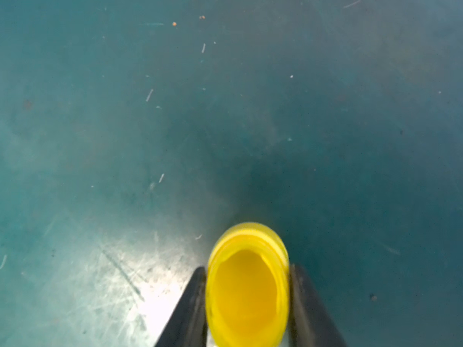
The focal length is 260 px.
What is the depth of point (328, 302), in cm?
10.9
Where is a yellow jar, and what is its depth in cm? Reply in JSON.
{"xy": [246, 293], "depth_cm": 8.4}
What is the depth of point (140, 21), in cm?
12.8
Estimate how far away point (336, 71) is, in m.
0.121
